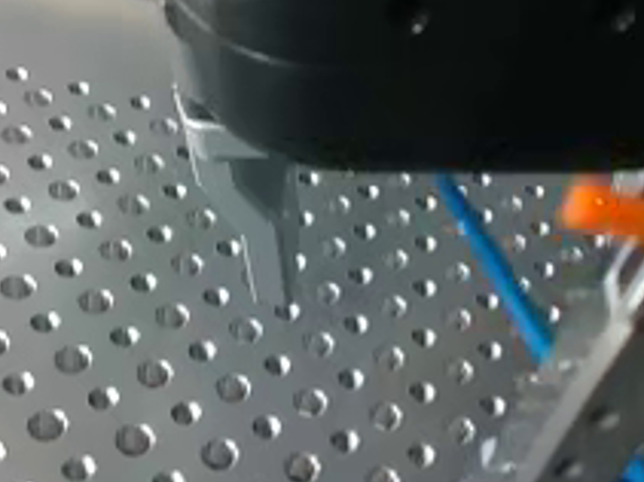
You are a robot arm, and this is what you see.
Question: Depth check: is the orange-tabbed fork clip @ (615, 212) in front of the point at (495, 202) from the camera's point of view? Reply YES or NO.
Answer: YES

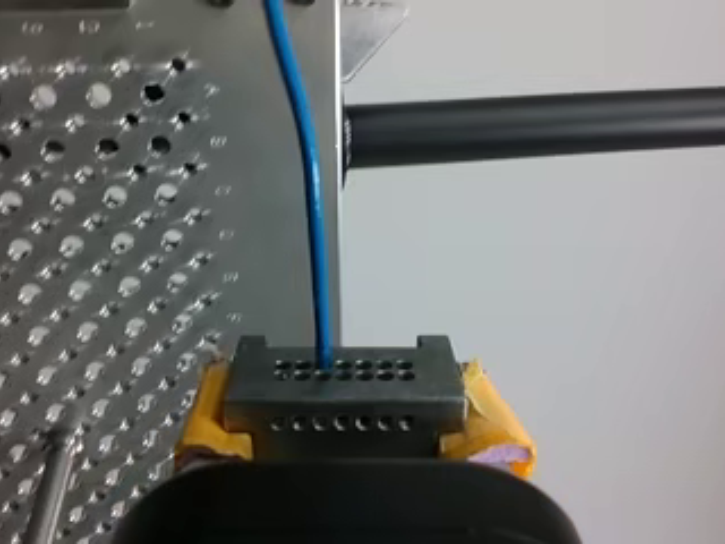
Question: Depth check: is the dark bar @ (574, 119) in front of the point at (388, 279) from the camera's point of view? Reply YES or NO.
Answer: YES

